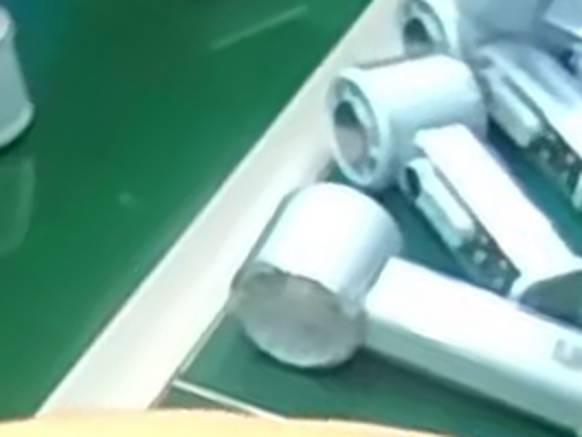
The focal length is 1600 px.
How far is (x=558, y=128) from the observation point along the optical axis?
0.806 m

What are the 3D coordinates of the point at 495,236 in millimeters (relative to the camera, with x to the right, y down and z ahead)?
(89, 8, 703)

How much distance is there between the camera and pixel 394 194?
0.749m

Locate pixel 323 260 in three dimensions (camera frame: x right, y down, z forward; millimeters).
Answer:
(14, 18, 682)

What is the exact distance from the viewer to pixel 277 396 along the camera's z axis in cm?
67.3

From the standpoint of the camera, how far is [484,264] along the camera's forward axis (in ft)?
2.309

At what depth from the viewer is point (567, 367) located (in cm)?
63.8

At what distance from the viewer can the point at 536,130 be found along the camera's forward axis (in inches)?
31.07

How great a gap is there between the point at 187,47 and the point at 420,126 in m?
0.589

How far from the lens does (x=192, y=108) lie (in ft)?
4.422

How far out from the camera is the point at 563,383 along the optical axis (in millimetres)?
637

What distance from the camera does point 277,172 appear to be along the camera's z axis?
87.4 cm

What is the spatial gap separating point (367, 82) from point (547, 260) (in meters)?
0.125

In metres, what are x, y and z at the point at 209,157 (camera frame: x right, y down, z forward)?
(-0.071, -0.054, 1.394)
